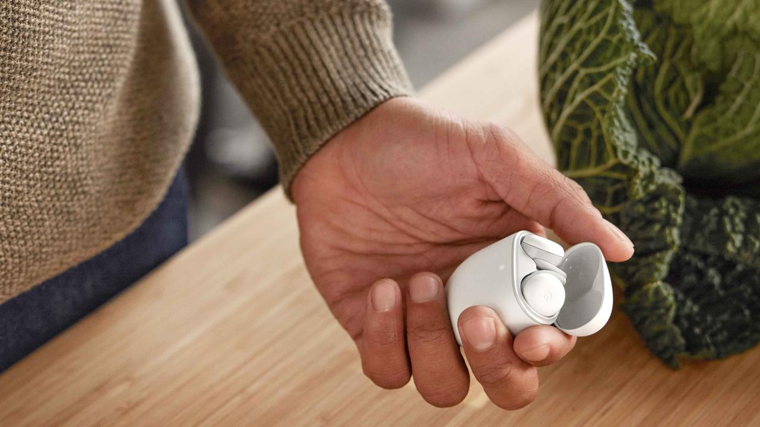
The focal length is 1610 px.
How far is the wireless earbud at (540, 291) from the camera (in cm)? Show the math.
Edges: (546, 270), (546, 318)
Real span: about 2.1 cm
Span in pixels = 318 - 270 = 48 px
Depth = focal length * real span / span in pixels = 1610 * 2.1 / 48 = 70.4 cm
